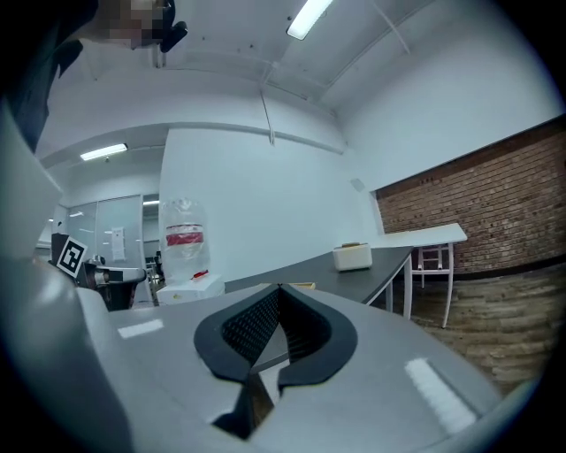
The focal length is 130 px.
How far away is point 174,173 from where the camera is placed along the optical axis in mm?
819

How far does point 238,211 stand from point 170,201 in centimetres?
49.6

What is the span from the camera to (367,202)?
1705 millimetres

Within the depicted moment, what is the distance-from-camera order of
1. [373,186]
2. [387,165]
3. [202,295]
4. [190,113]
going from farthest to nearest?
[373,186]
[387,165]
[190,113]
[202,295]

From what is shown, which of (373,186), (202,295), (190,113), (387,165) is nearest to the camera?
(202,295)

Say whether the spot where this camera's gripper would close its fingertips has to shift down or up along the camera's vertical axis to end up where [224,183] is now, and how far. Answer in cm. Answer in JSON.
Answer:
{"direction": "up", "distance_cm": 37.8}

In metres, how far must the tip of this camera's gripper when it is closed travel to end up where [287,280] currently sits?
0.687

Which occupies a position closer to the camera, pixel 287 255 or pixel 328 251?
pixel 287 255

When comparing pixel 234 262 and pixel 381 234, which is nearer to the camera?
pixel 234 262

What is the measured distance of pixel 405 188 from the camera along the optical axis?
1.354m

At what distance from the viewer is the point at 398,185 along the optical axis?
1.432 m

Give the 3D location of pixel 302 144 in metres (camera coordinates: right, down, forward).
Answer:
(0.234, -0.965, 1.470)

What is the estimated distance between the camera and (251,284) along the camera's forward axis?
763mm

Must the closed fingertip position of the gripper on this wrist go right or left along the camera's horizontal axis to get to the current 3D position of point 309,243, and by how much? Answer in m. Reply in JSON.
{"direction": "right", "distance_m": 0.268}

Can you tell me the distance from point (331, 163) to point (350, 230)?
0.926 meters

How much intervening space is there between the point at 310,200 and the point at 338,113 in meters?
1.905

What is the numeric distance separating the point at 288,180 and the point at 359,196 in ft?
3.920

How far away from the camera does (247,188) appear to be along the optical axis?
1070 mm

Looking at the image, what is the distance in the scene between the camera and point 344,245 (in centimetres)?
75.6

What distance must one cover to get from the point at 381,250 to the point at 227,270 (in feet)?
3.761

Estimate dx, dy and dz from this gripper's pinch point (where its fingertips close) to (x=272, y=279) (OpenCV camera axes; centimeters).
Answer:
(-5.6, 29.5, 70.7)

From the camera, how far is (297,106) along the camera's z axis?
152.4cm

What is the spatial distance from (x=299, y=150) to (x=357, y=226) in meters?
1.220

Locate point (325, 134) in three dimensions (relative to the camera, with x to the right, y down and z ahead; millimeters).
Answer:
(601, -1272, 1648)

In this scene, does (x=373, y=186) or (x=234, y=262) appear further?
(x=373, y=186)

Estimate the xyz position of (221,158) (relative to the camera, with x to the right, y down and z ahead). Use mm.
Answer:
(-516, -555, 1007)

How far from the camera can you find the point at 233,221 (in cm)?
97.5
